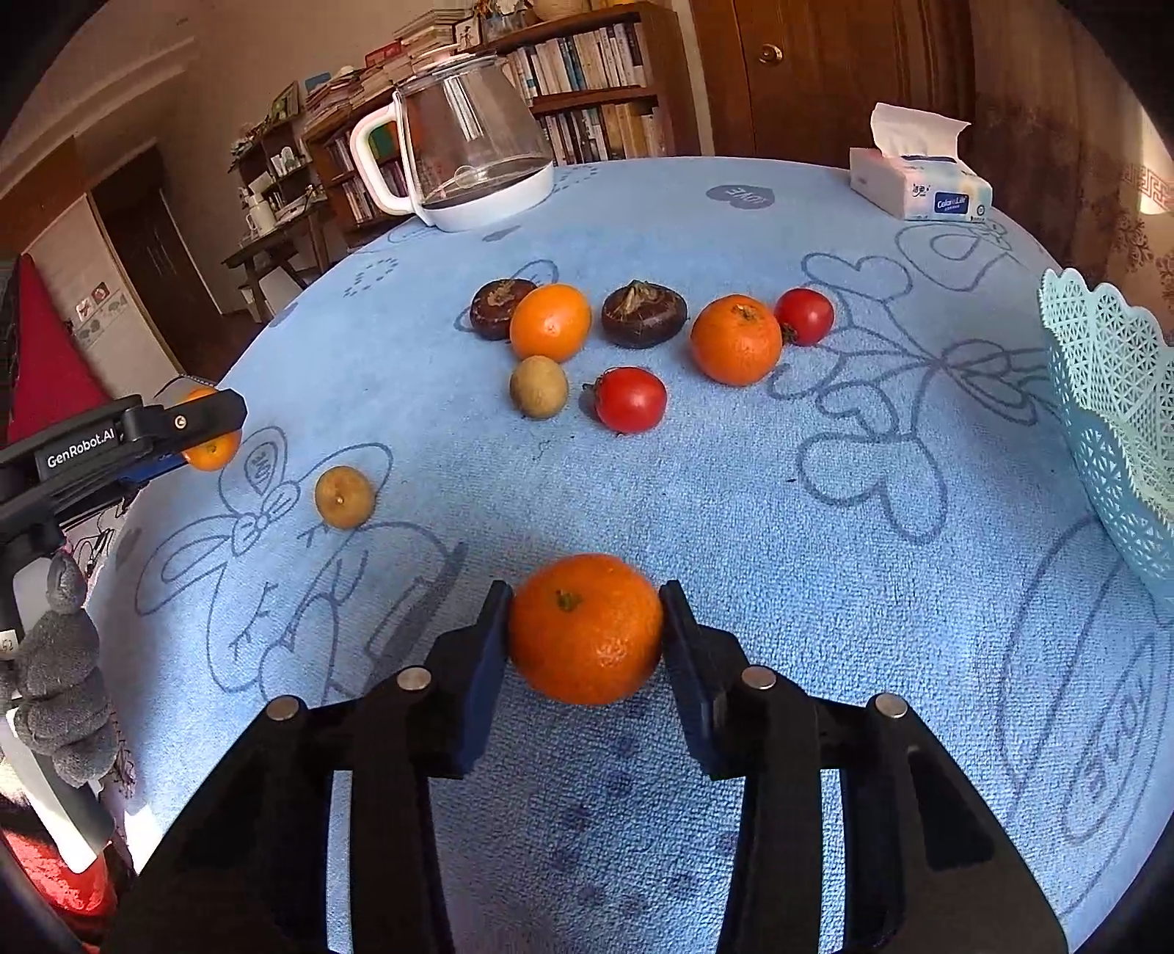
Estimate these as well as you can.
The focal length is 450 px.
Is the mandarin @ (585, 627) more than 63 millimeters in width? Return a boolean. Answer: False
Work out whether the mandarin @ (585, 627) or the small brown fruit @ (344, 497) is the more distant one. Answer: The small brown fruit
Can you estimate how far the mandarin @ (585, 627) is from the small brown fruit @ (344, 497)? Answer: 0.124 meters
